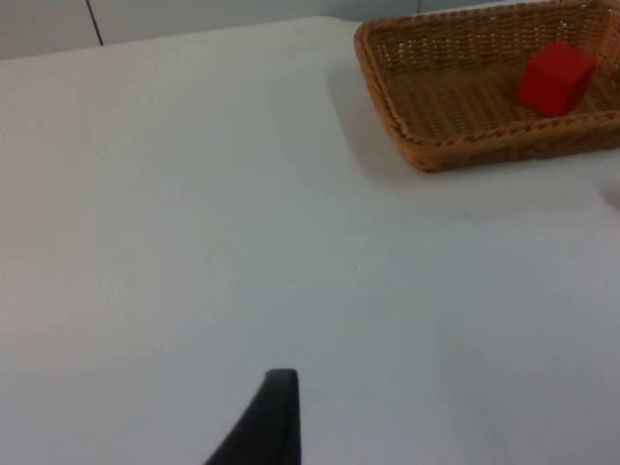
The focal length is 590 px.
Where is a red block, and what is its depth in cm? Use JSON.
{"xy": [556, 77], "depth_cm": 56.3}
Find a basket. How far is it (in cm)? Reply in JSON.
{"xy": [442, 73], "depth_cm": 66.0}
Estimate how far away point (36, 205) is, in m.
0.546
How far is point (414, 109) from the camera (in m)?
0.619
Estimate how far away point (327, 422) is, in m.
0.409
